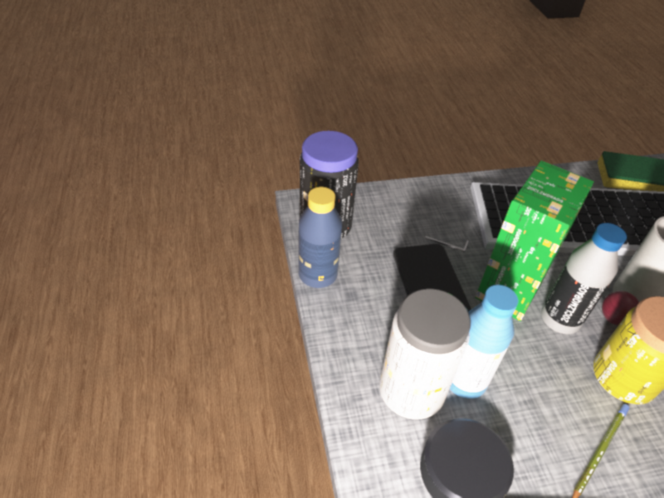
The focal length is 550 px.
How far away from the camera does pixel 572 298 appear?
62.7 cm

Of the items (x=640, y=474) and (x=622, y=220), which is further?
(x=622, y=220)

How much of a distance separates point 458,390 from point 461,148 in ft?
5.732

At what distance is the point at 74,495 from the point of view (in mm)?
1238

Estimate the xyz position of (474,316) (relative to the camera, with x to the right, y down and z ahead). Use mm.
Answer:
(138, 66, 534)

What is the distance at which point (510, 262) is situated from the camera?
2.070ft

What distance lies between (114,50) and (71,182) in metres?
0.973

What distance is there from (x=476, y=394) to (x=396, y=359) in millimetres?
132

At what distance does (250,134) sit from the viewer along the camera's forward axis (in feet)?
7.235

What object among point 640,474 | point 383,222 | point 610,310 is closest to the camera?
point 640,474

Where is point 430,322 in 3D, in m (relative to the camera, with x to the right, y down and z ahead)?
(0.090, 0.067, 0.500)

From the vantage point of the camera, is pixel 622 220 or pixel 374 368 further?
pixel 622 220

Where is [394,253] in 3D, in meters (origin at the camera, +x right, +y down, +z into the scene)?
(0.084, 0.006, 0.736)

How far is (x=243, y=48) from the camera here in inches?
105.87

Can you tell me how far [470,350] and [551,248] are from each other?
146 millimetres

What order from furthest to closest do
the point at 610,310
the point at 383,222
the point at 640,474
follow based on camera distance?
the point at 383,222 → the point at 610,310 → the point at 640,474

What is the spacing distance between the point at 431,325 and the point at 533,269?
0.615 feet

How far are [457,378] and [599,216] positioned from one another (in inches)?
14.79

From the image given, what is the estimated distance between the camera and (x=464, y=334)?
19.39 inches

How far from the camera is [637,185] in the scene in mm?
853

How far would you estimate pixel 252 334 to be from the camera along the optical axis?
1554 mm

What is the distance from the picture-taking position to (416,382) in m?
0.525
